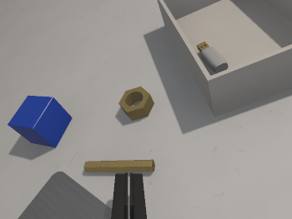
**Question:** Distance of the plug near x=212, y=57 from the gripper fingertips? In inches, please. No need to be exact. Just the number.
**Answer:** 5

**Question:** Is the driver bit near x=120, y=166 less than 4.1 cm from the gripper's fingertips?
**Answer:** Yes.

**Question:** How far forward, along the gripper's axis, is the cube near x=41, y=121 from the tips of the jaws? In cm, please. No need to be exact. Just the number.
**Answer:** 6

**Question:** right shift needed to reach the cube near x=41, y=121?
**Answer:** No.

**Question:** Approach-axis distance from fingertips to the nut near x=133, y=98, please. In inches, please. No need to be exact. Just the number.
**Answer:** 3

